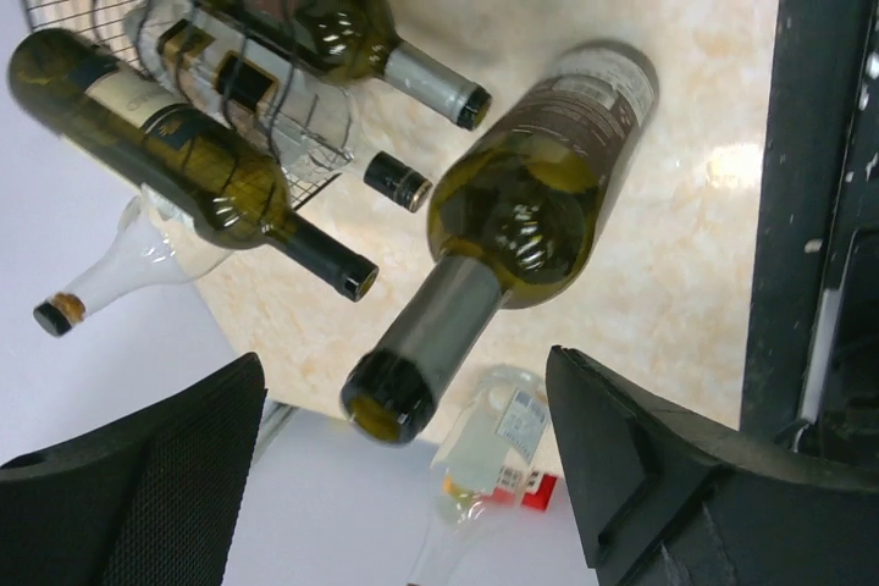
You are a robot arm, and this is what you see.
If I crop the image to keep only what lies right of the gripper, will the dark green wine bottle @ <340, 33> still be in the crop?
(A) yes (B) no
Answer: (B) no
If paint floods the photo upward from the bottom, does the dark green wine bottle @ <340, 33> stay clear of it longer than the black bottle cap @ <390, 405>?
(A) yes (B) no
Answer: (A) yes
